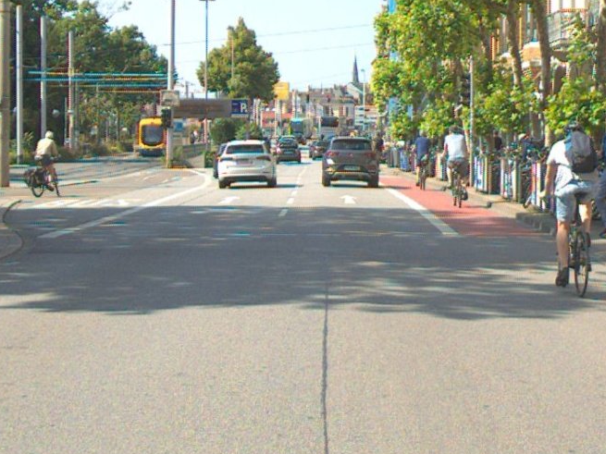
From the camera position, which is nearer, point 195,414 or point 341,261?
point 195,414

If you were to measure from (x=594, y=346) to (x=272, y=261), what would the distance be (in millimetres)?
7491

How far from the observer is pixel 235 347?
10.8 metres

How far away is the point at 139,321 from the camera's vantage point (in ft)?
40.6

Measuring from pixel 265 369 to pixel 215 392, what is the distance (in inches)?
32.2

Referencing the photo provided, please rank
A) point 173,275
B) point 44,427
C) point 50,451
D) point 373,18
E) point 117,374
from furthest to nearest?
point 373,18, point 173,275, point 117,374, point 44,427, point 50,451

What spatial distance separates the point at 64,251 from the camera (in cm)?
1944

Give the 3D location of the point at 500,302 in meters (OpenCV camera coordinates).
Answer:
(1.87, 0.69, 14.20)

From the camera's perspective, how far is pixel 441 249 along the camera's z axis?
66.9 feet

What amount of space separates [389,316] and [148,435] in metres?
5.27

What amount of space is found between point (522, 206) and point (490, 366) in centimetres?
2051

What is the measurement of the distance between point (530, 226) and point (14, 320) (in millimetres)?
15355

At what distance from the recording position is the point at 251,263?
1769 cm

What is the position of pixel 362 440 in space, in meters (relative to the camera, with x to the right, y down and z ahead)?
(0.30, 1.03, 7.65)

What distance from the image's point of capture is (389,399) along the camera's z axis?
8.76m

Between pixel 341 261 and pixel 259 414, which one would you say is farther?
pixel 341 261

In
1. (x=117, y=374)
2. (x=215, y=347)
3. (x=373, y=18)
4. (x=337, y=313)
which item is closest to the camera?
(x=117, y=374)

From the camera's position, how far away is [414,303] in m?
13.9

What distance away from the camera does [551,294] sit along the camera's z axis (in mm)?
15039

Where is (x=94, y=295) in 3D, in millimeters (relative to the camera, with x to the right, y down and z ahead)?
(-1960, 611, 14249)

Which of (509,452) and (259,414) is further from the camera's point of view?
(259,414)

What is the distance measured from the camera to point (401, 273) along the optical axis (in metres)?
16.9

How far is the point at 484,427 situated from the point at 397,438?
0.68 metres
